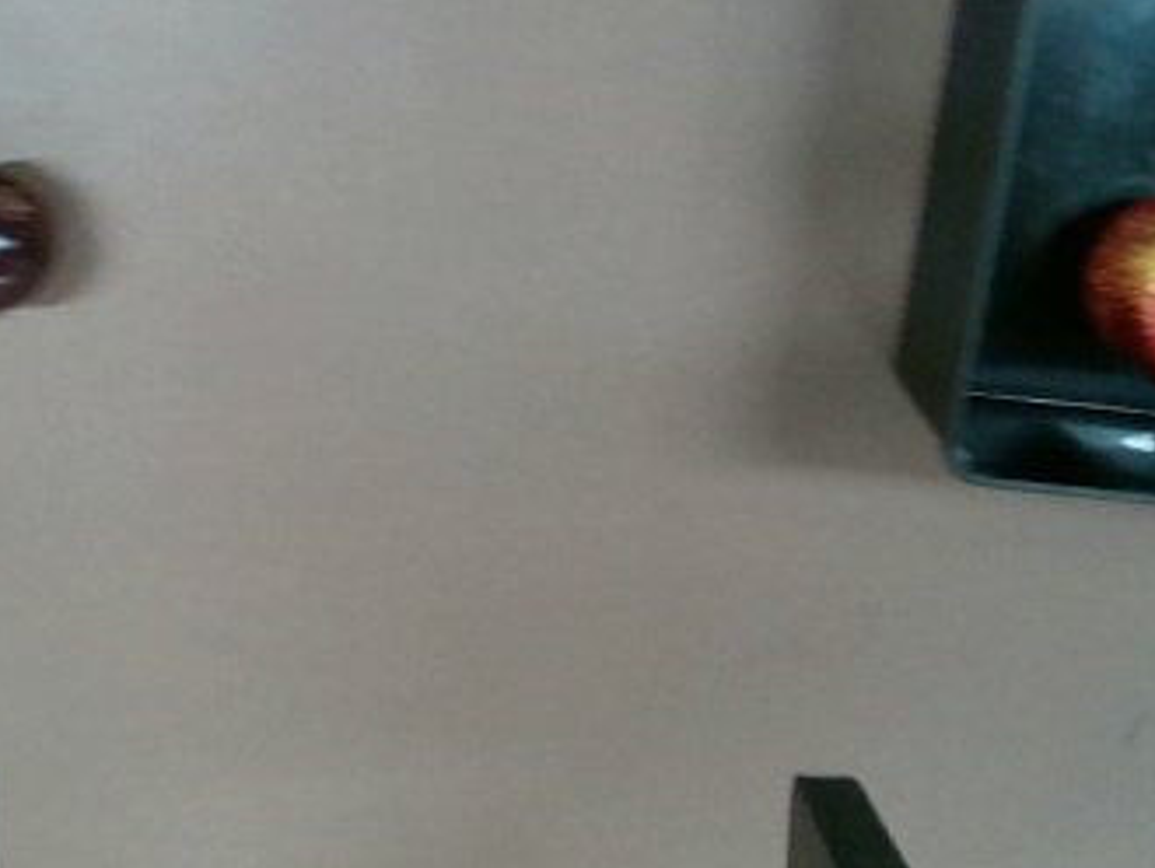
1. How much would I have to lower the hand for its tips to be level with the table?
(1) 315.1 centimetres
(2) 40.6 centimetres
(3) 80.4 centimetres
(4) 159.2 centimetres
(2) 40.6 centimetres
